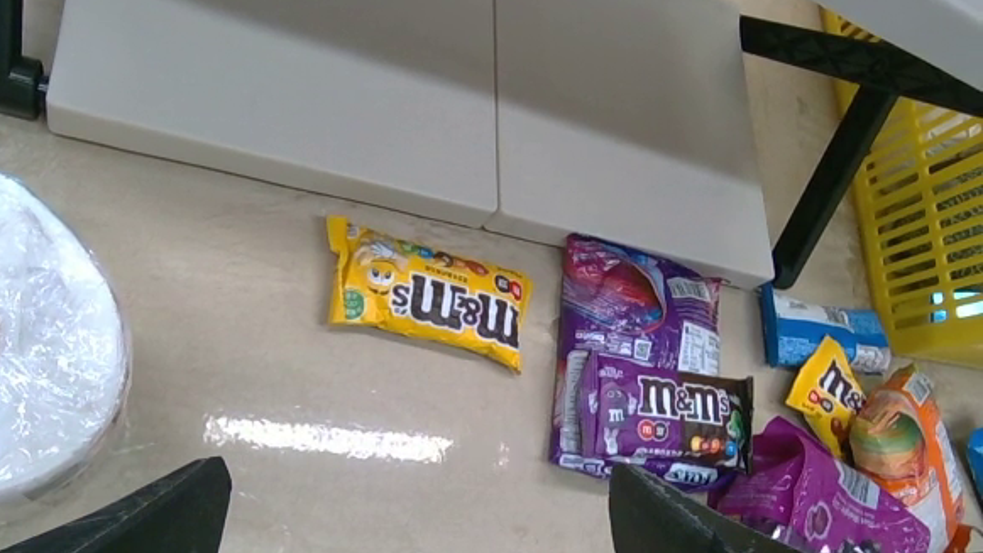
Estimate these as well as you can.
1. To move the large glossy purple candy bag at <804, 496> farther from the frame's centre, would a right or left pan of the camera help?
left
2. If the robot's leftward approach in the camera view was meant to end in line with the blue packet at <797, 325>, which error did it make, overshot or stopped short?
overshot
